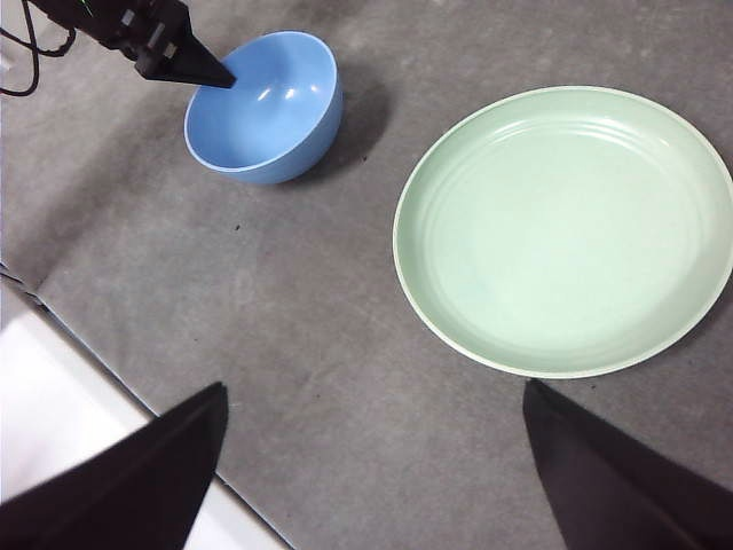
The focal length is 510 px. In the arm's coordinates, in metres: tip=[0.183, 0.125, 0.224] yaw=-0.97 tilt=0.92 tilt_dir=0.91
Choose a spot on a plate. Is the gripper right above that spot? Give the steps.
Plate: pixel (568, 229)
Where the gripper would land: (508, 489)
Gap right in the image ~ 0.057 m
Gap up in the image ~ 0.154 m
Image right, in the arm's axes = (cos(yaw), sin(yaw)) = (cos(-0.97), sin(-0.97)) = (0.565, -0.825)
Image up, in the arm's axes = (-sin(yaw), cos(yaw)) = (0.825, 0.565)
Move = gap right * image right + gap up * image up = 0.057 * (0.565, -0.825) + 0.154 * (0.825, 0.565) = (0.159, 0.040) m
Goal = tip + move = (0.183, 0.125) + (0.159, 0.040) = (0.342, 0.165) m
Distance to move = sqrt(0.159**2 + 0.040**2) = 0.164 m
Lined up (within 0.02 m)? 0.164 >= 0.02, so no
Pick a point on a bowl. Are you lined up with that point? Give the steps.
Bowl: pixel (269, 109)
Where the gripper would land: (508, 489)
Gap right in the image ~ -0.176 m
Gap up in the image ~ 0.324 m
Image right, in the arm's axes = (cos(yaw), sin(yaw)) = (cos(-0.97), sin(-0.97)) = (0.565, -0.825)
Image up, in the arm's axes = (-sin(yaw), cos(yaw)) = (0.825, 0.565)
Move = gap right * image right + gap up * image up = -0.176 * (0.565, -0.825) + 0.324 * (0.825, 0.565) = (0.168, 0.328) m
Goal = tip + move = (0.183, 0.125) + (0.168, 0.328) = (0.351, 0.453) m
Distance to move = sqrt(0.168**2 + 0.328**2) = 0.369 m
Lined up (within 0.02 m)? 0.369 >= 0.02, so no
